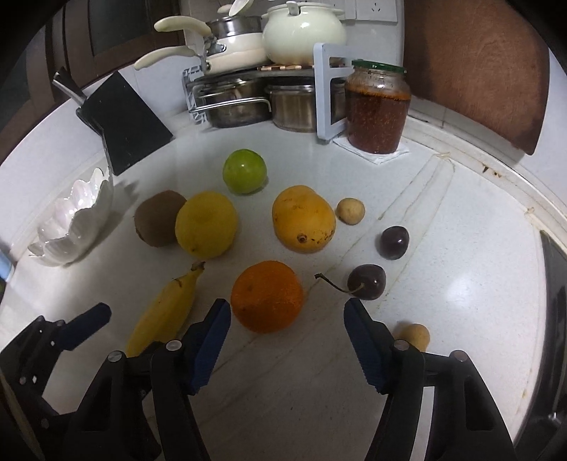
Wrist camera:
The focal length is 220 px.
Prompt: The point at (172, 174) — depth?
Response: 31.9 cm

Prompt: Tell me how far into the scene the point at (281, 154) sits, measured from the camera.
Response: 31.6 cm

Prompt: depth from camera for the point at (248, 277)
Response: 13.6 cm

